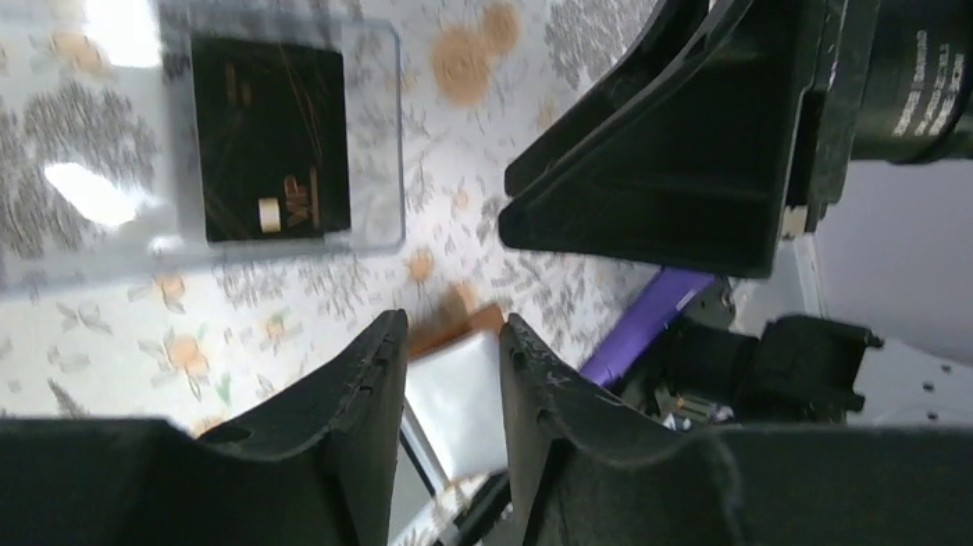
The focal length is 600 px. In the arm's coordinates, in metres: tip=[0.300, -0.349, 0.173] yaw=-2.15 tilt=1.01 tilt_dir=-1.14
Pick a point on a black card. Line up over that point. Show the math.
Black card: at (270, 85)
Going straight down, the gripper lands at: (224, 269)
Error right in the image ~ 0.011 m
Error up in the image ~ 0.080 m
Image right, in the arm's axes = (cos(yaw), sin(yaw)) = (cos(-2.15), sin(-2.15)) = (-0.547, -0.837)
Image up, in the arm's axes = (-sin(yaw), cos(yaw)) = (0.837, -0.547)
Move = error right * image right + error up * image up = 0.011 * (-0.547, -0.837) + 0.080 * (0.837, -0.547) = (0.061, -0.053) m
Target = tip + move = (0.300, -0.349) + (0.061, -0.053) = (0.361, -0.402) m
Length of the move = sqrt(0.061**2 + (-0.053)**2) = 0.081 m
Lined up already (within 0.02 m)? 0.081 >= 0.02, so no
